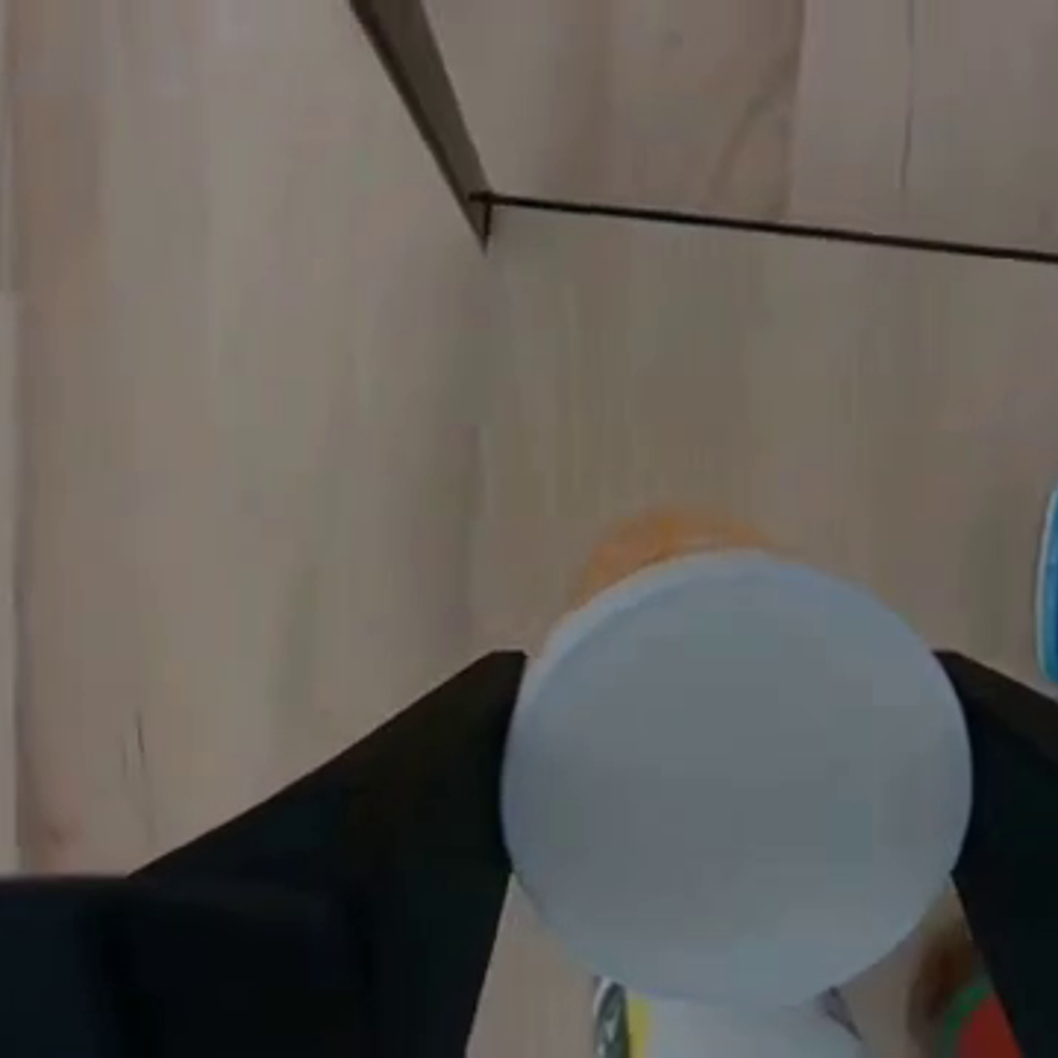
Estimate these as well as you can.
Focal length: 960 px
1. Determine whether the white cap at column 739, row 765 is wider than 0.7 inches.
yes
2. What depth would a depth sensor at the camera report for the white cap at column 739, row 765, in inches? Round it. Number only.
3
